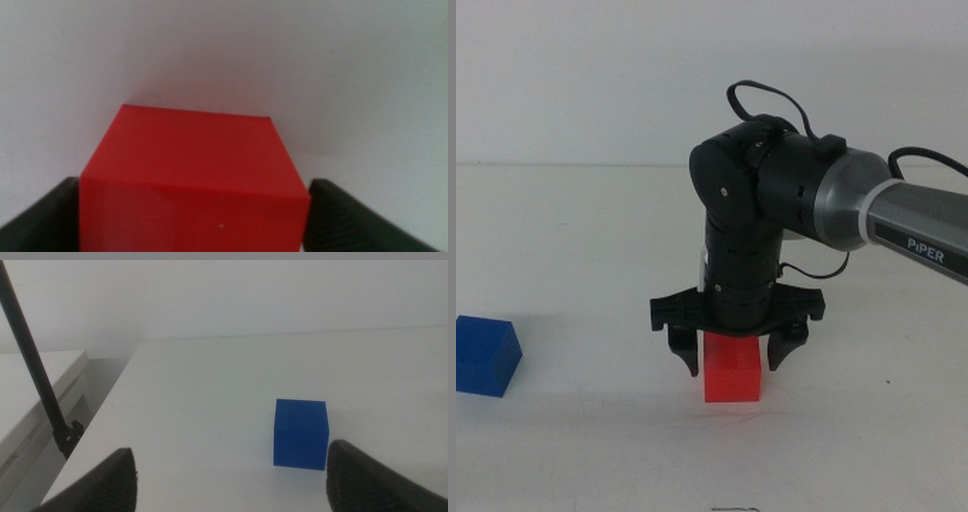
Tell me the up/down offset of the red cube @ 194,181 relative to the end effector's line of sight in the wrist image. Answer in centimeters. -> 2.3 centimetres up in the wrist view.
